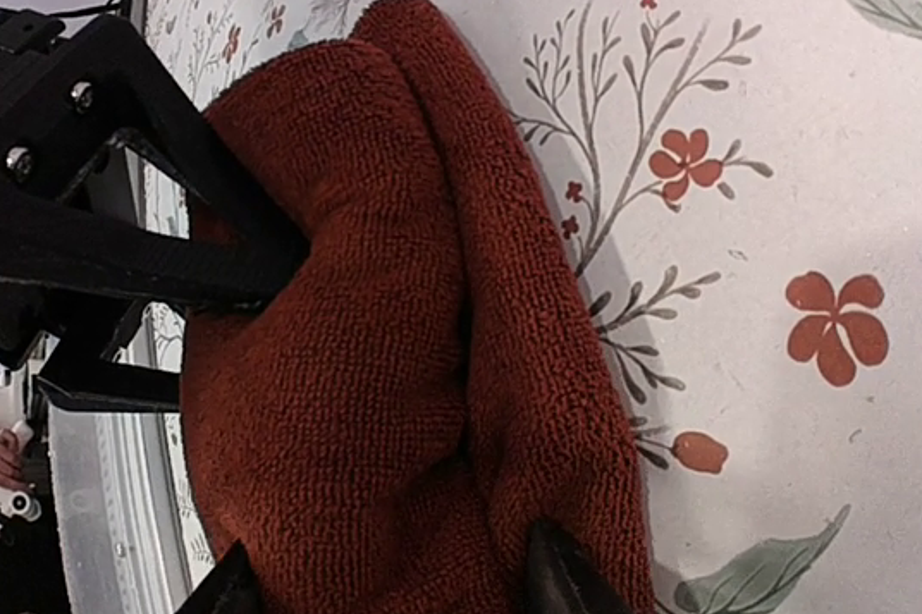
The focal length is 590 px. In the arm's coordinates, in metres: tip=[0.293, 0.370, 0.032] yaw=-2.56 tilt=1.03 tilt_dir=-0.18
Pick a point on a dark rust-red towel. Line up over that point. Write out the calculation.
Dark rust-red towel: at (417, 403)
Where the gripper would land: (398, 559)
Error right in the picture ≈ 0.003 m
Error up in the picture ≈ 0.028 m
Picture right, in the arm's axes = (cos(yaw), sin(yaw)) = (cos(-2.56), sin(-2.56)) = (-0.836, -0.549)
Picture up, in the arm's axes = (-sin(yaw), cos(yaw)) = (0.549, -0.836)
Move = error right * picture right + error up * picture up = 0.003 * (-0.836, -0.549) + 0.028 * (0.549, -0.836) = (0.013, -0.025) m
Goal = tip + move = (0.293, 0.370) + (0.013, -0.025) = (0.306, 0.345) m
Length of the move = sqrt(0.013^2 + (-0.025)^2) = 0.028 m
Lined up before the move (within 0.02 m)? 0.028 >= 0.02, so no
